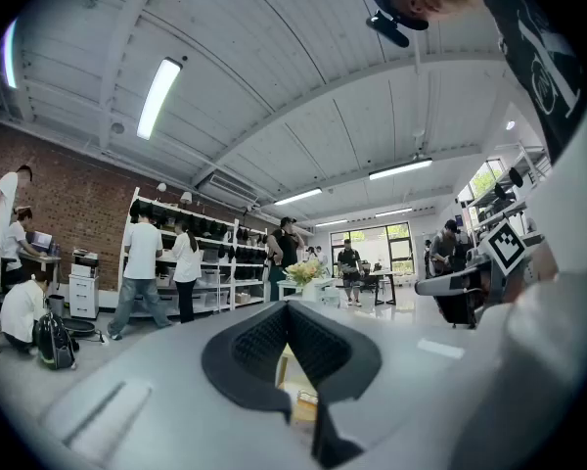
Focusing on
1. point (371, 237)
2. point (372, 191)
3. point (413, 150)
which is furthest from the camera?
point (371, 237)

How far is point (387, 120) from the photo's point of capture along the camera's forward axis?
5.507 feet

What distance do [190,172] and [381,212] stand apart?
5952mm

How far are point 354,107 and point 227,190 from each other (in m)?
2.868

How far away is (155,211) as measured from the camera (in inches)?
70.26

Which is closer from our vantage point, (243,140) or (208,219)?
(243,140)

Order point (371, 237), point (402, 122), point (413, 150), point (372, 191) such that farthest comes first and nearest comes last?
point (371, 237) → point (372, 191) → point (413, 150) → point (402, 122)

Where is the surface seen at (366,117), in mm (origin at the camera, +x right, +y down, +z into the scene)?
(1087, -1699, 1690)

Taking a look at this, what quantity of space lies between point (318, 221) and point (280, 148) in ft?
12.617

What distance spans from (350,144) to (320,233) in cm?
411.2

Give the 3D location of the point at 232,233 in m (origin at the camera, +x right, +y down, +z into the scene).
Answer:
(-1.349, -0.027, 3.103)

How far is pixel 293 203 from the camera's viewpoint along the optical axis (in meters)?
4.652

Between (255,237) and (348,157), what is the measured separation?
2.884m

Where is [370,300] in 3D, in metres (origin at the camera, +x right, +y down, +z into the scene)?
(2.191, 1.863, 3.792)

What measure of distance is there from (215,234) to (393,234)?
6.235 m

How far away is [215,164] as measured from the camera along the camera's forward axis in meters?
2.311

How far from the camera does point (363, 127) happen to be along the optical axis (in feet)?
6.160

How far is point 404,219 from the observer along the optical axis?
5.180 meters

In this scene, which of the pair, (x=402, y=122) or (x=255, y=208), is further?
(x=255, y=208)

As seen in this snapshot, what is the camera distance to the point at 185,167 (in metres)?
2.519

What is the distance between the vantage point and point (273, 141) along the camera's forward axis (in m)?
2.195

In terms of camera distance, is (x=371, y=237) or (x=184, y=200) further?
(x=371, y=237)

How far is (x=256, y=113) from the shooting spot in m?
1.636
